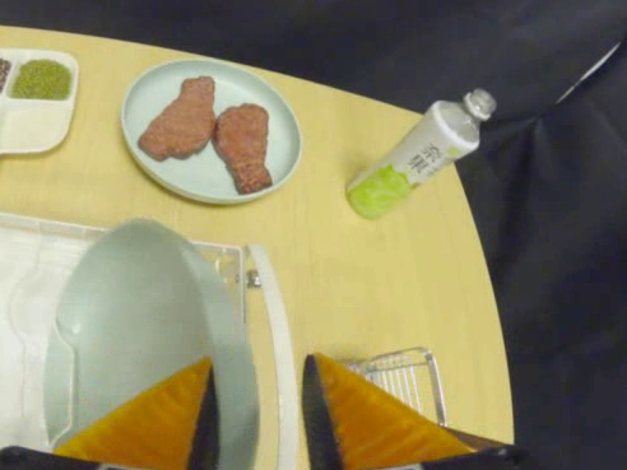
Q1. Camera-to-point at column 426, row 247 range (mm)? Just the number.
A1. 533

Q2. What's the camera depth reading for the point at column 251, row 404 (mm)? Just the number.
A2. 127

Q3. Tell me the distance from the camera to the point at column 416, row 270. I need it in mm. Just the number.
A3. 505

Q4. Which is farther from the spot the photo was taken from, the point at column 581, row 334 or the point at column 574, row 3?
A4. point at column 581, row 334

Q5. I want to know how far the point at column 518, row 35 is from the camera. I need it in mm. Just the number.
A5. 610

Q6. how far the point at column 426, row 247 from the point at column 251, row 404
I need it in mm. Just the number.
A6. 442

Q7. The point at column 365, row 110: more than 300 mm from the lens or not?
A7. yes

